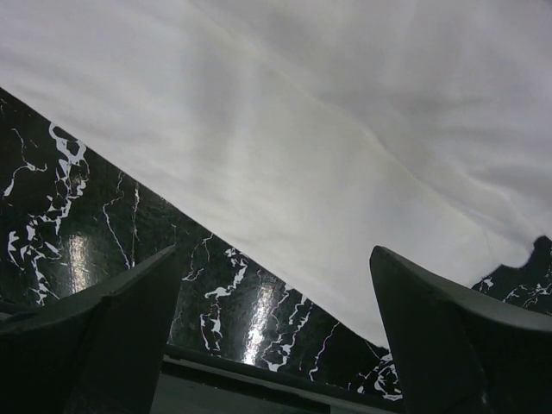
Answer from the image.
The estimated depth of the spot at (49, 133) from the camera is 23.0 cm.
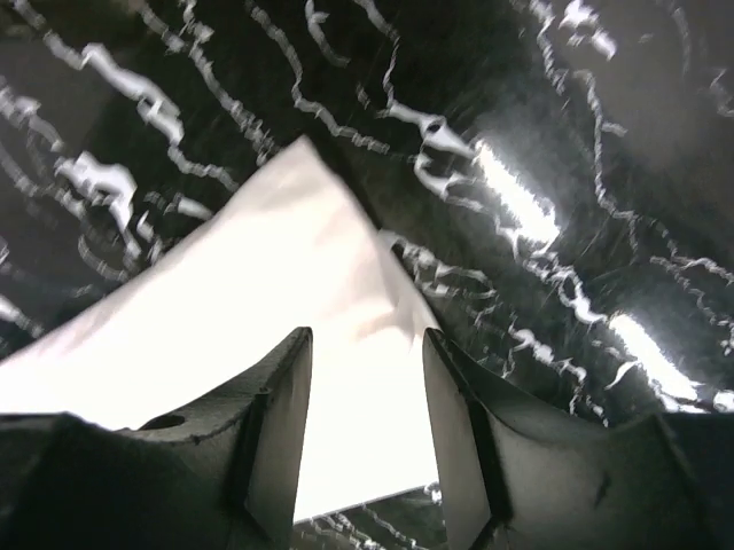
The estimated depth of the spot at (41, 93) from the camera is 20.5 cm.
